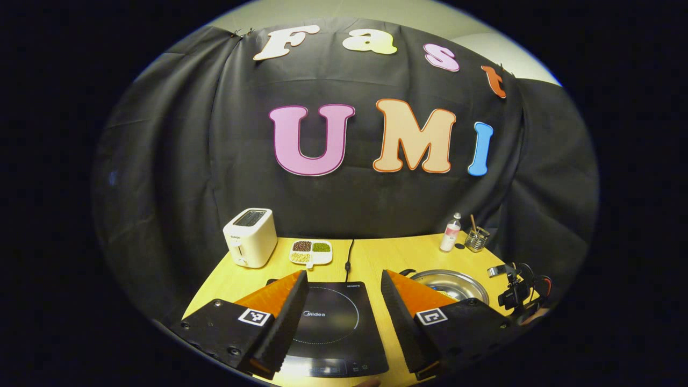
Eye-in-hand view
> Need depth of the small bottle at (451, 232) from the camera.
56.5 cm
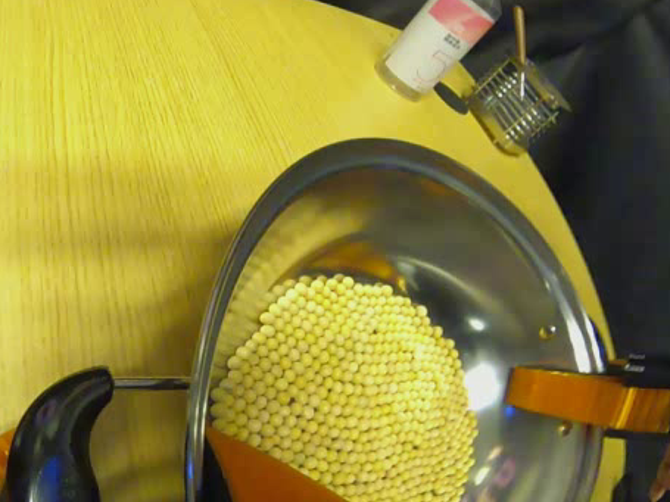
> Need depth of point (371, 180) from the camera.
18.8 cm
